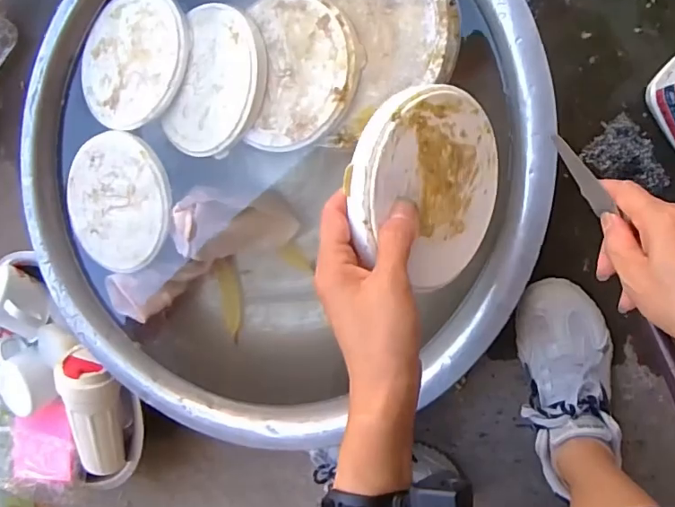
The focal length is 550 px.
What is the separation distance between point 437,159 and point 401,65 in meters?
0.121

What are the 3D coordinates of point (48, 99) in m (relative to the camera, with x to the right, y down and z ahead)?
(-0.334, -0.167, 0.539)

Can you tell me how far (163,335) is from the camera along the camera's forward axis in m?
0.577

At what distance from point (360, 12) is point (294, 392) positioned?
1.333 ft

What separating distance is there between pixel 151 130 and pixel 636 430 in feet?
2.068

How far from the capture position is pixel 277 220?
596mm

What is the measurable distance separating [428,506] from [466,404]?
0.336 meters

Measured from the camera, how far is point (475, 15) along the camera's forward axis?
1.346ft

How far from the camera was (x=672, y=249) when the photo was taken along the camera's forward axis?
264mm

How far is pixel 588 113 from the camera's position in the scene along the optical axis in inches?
19.69

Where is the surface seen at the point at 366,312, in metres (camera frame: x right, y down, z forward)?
(0.016, 0.034, 0.317)

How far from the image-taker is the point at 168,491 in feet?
2.598

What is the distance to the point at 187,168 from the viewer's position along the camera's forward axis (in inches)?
21.00

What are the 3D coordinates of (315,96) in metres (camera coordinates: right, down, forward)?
(-0.024, -0.135, 0.470)

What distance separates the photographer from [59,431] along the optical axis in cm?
64.8

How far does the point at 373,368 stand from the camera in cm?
31.3
